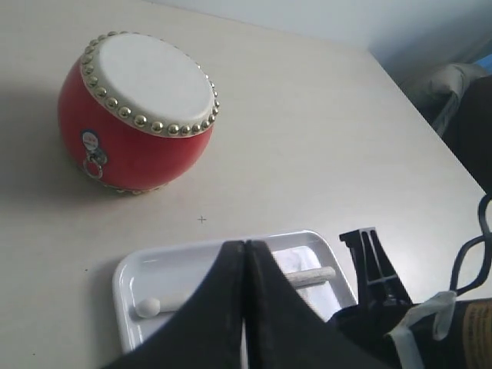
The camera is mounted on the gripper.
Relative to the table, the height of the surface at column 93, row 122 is 78 millimetres.
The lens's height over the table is 308 millimetres.
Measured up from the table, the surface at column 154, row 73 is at 107 millimetres.
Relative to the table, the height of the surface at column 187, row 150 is 77 millimetres.
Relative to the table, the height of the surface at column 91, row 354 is 0 millimetres.
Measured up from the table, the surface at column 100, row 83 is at 103 millimetres.
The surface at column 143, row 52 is 107 millimetres above the table.
